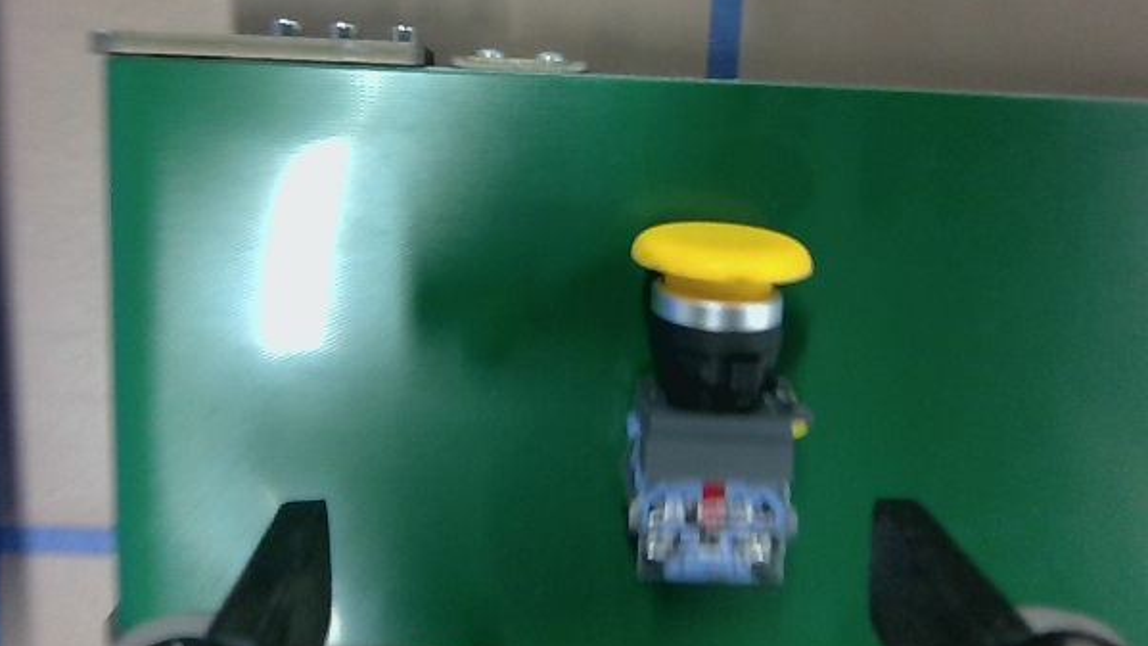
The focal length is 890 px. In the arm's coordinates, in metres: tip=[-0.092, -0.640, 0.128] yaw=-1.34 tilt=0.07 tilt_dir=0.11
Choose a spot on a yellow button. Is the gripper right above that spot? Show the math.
Yellow button: pixel (711, 261)
Spot straight below the gripper: (589, 419)
Offset right in the image ≈ 0.029 m
Offset up in the image ≈ 0.040 m
Image right, in the arm's axes = (cos(yaw), sin(yaw)) = (cos(-1.34), sin(-1.34)) = (0.229, -0.973)
Image up, in the arm's axes = (-sin(yaw), cos(yaw)) = (0.973, 0.229)
Move = offset right × image right + offset up × image up = 0.029 × (0.229, -0.973) + 0.040 × (0.973, 0.229) = (0.046, -0.019) m
Target = tip + move = (-0.092, -0.640) + (0.046, -0.019) = (-0.046, -0.659) m
Distance to move = √(0.046² + (-0.019)²) = 0.050 m
Lined up (within 0.02 m)? 0.050 ≥ 0.02, so no
